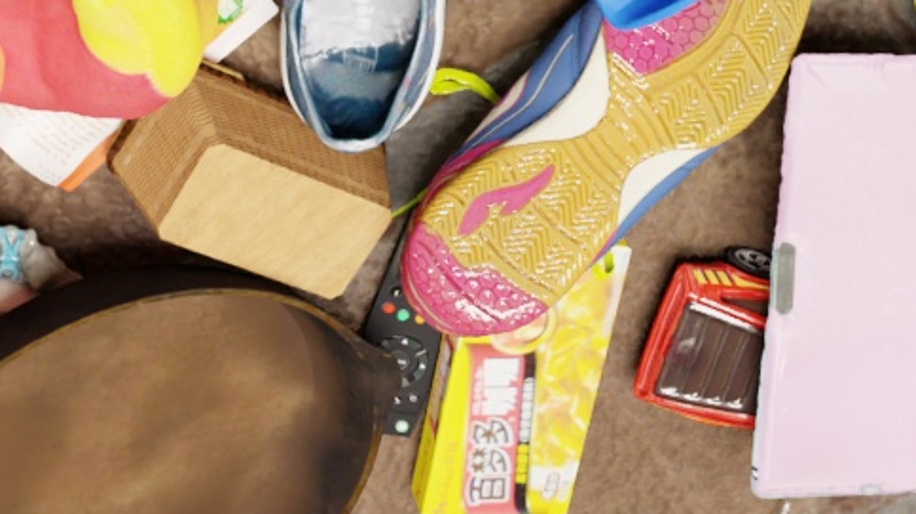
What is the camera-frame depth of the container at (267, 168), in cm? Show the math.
Edges: (134, 123), (375, 247)
Real size parallel to the image plane ~ 11.5 cm
Apparent size = sqrt((375 - 134)**2 + (247 - 123)**2) = 271 px
Focal length ~ 1740 px
Depth = focal length * real size / apparent size = 1740 * 11.5 / 271 = 73.8 cm
